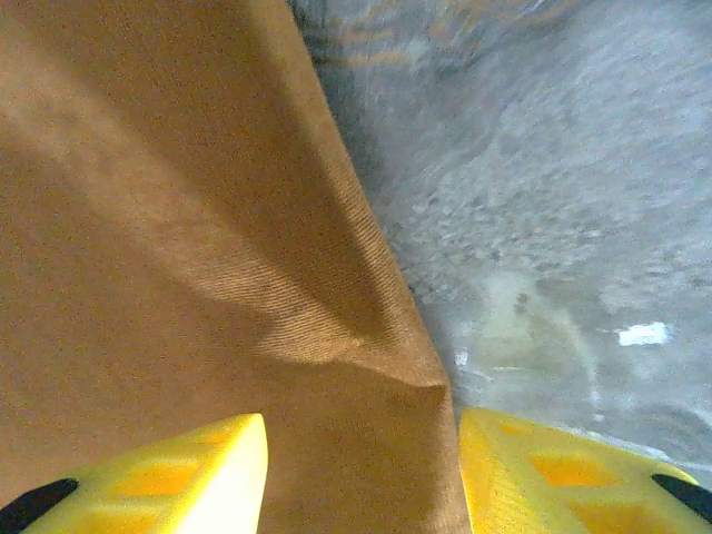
distance from camera to the spot at pixel (x=393, y=23)? [centimeters]
=> Around 8.5 cm.
Please tell me the depth of the spot at pixel (x=352, y=286) as seen from the camera. [centimeters]
=> Around 10.4 cm.
distance from camera to the spot at pixel (x=28, y=52)? [centimeters]
=> Around 10.1 cm.
Give me the range from the camera to the spot at pixel (x=253, y=456). [centimeters]
=> Around 8.4 cm.
The spot at pixel (x=161, y=397) and the spot at pixel (x=641, y=114): which one is nearer to the camera?
=> The spot at pixel (x=641, y=114).
